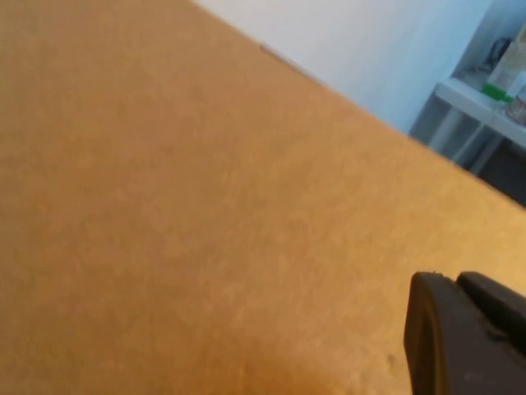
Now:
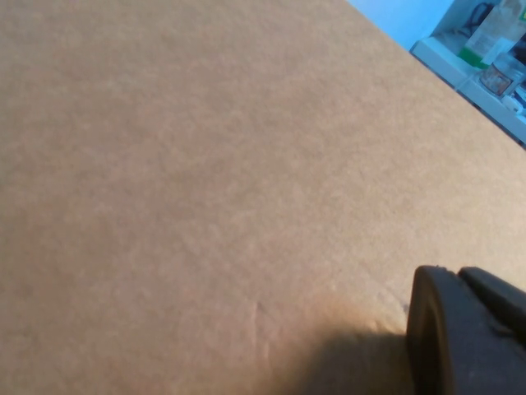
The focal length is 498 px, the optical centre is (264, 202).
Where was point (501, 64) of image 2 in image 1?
[524, 96]
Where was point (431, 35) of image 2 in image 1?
[452, 76]
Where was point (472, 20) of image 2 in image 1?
[492, 56]
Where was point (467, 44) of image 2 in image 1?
[489, 80]
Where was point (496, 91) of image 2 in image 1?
[523, 123]
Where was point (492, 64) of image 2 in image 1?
[517, 97]
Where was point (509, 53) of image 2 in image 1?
out of view
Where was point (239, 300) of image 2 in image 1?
[228, 367]
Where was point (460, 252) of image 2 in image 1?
hidden
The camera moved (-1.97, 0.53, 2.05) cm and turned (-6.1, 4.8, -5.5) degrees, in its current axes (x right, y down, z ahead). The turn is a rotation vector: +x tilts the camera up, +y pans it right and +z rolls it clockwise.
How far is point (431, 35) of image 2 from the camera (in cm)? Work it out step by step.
Match in image 1: (452, 76)
Lens distortion: small
Without the rotation = (452, 76) rotated by (6.1, -4.8, 5.5) degrees = (424, 39)
Shift in x = 424 - 431 = -7 px, too small to triangulate
Depth by eye: about 170.7 cm
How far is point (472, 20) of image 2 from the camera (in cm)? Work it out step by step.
Match in image 1: (492, 56)
Lens distortion: small
Without the rotation = (492, 56) rotated by (6.1, -4.8, 5.5) degrees = (465, 24)
Shift in x = 465 - 472 = -7 px, too small to triangulate
Depth by eye: about 193.6 cm
